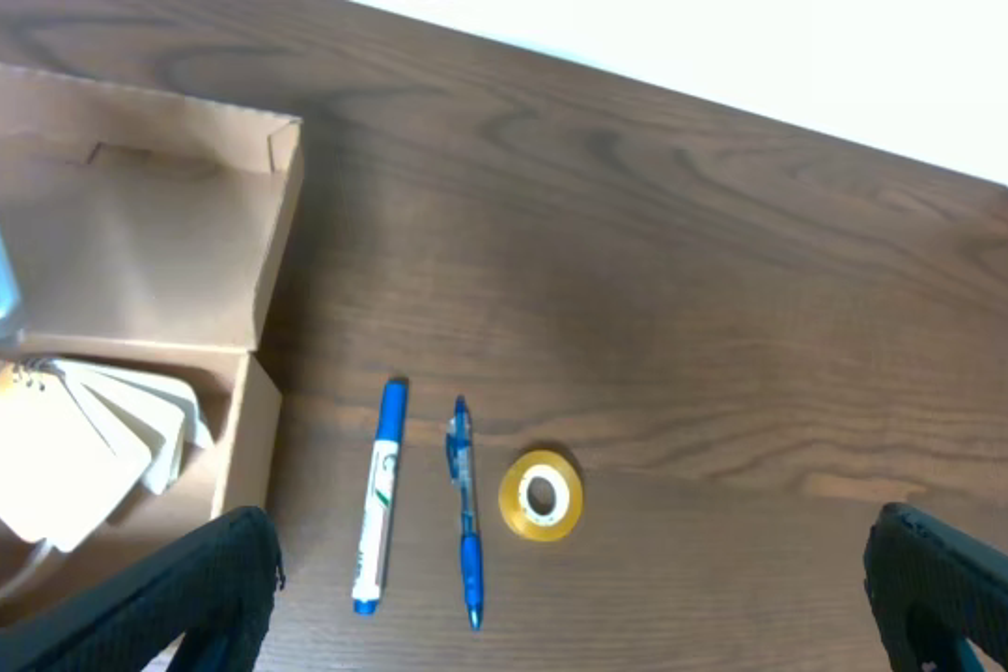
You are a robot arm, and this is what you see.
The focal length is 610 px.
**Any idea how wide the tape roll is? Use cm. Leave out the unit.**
5.4

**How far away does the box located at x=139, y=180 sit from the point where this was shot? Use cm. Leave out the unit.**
33.2

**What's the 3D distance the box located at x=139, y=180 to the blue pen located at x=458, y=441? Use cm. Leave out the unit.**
23.8

